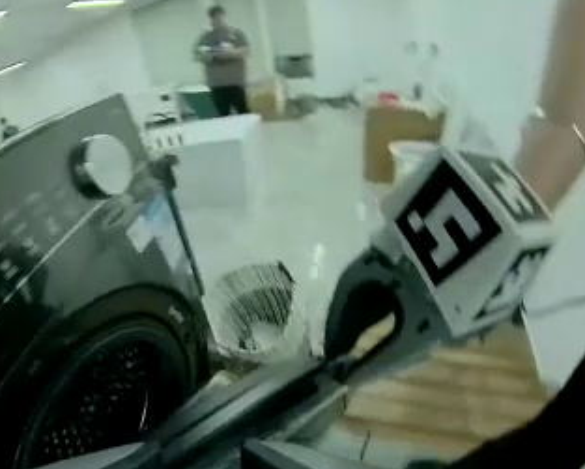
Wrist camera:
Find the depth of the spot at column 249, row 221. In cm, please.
I'd say 222.0 cm.
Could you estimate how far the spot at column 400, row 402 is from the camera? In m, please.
Maybe 0.874 m.
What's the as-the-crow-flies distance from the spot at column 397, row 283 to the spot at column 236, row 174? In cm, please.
The distance is about 206.8 cm.
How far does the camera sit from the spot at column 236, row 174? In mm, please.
It's 2167 mm away.
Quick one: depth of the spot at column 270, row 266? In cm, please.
The depth is 110.1 cm.
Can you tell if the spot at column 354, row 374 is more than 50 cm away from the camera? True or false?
false
